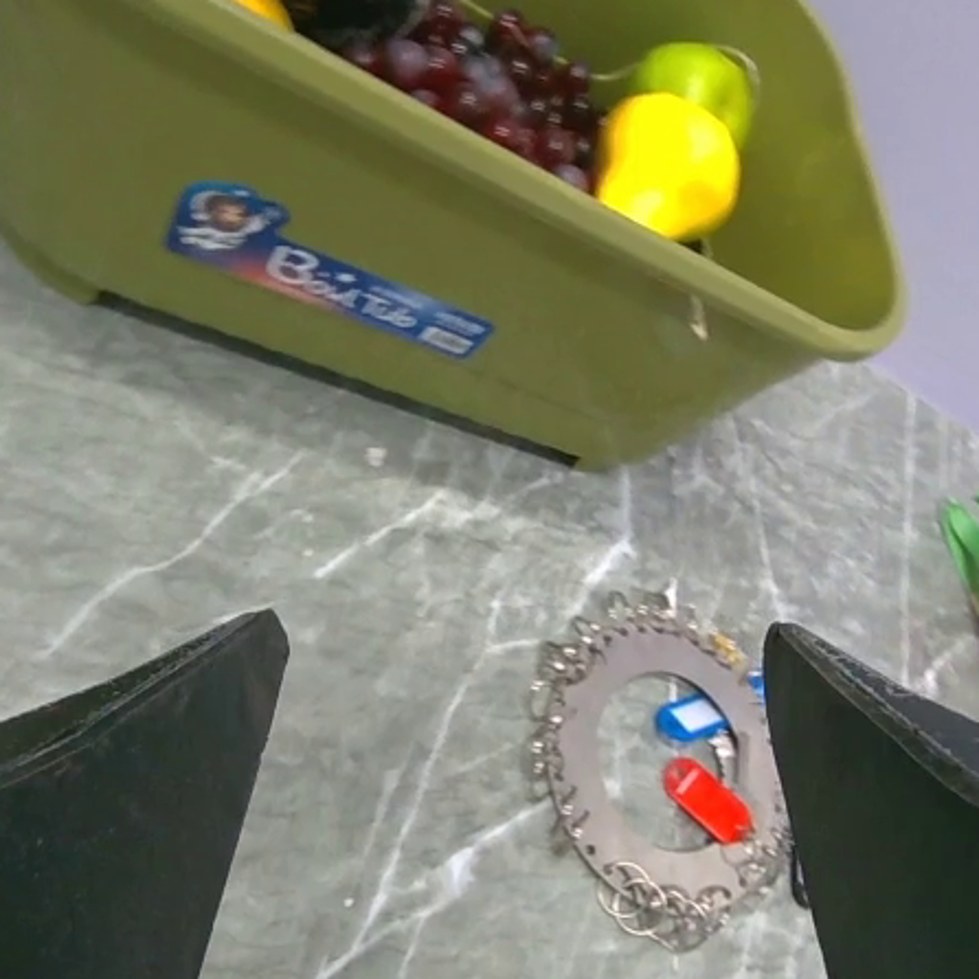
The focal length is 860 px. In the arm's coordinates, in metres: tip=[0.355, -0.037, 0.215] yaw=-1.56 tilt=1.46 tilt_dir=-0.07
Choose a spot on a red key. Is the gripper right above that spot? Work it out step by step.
Red key: pixel (690, 784)
Spot straight below the gripper: (201, 835)
Gap right in the image ≈ 0.220 m
Gap up in the image ≈ 0.053 m
Image right, in the arm's axes = (cos(yaw), sin(yaw)) = (cos(-1.56), sin(-1.56)) = (0.011, -1.000)
Image up, in the arm's axes = (-sin(yaw), cos(yaw)) = (1.000, 0.011)
Move = gap right · image right + gap up · image up = 0.220 · (0.011, -1.000) + 0.053 · (1.000, 0.011) = (0.055, -0.219) m
Target = tip + move = (0.355, -0.037) + (0.055, -0.219) = (0.410, -0.256) m
Length of the move = √(0.055² + (-0.219)²) = 0.226 m
Lined up (within 0.02 m)? 0.226 ≥ 0.02, so no
